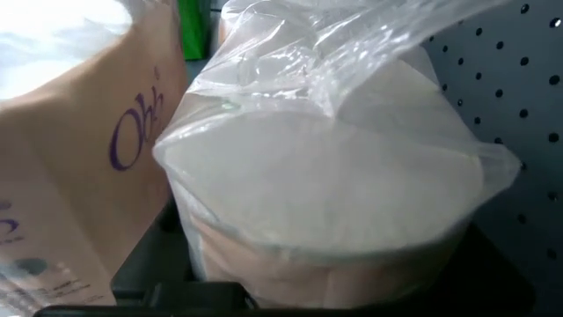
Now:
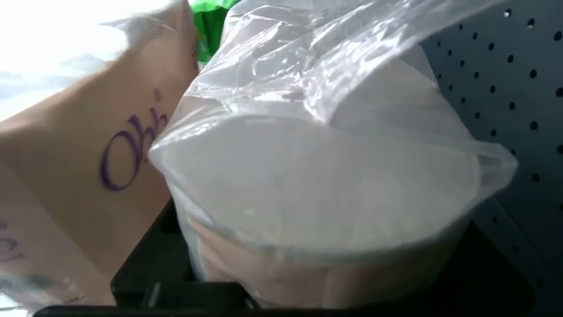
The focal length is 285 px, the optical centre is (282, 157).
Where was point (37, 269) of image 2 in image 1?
[33, 252]
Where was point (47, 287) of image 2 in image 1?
[39, 272]
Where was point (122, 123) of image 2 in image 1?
[130, 102]
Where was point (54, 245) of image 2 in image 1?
[56, 227]
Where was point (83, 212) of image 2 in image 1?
[90, 193]
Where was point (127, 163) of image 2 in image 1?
[132, 143]
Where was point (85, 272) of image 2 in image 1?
[83, 255]
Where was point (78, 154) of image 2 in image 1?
[91, 133]
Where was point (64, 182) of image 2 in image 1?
[76, 161]
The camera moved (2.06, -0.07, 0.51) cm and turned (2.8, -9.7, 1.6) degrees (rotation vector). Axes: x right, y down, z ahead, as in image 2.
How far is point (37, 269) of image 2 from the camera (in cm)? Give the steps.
Match in image 1: (33, 252)
Lens distortion: small
With the camera's turn undone = (33, 252) rotated by (-2.8, 9.7, -1.6) degrees = (107, 261)
Disparity in x = 107 − 37 = 70 px
Pixels from centre = 107 − 282 = -175 px
Depth = (focal length × move right − pixels from centre × move ahead) / disparity = (285 × 2.06 − (-175) × 0.51) / 70 = (587.1 − (-89.25)) / 70 = 676.35 / 70 = 9.7 cm
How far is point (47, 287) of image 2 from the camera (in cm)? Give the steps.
Match in image 1: (39, 272)
Lens distortion: small
With the camera's turn undone = (39, 272) rotated by (-2.8, 9.7, -1.6) degrees = (112, 280)
Disparity in x = 112 − 47 = 65 px
Pixels from centre = 112 − 282 = -170 px
Depth = (focal length × move right − pixels from centre × move ahead) / disparity = (285 × 2.06 − (-170) × 0.51) / 65 = (587.1 − (-86.7)) / 65 = 673.8 / 65 = 10.4 cm
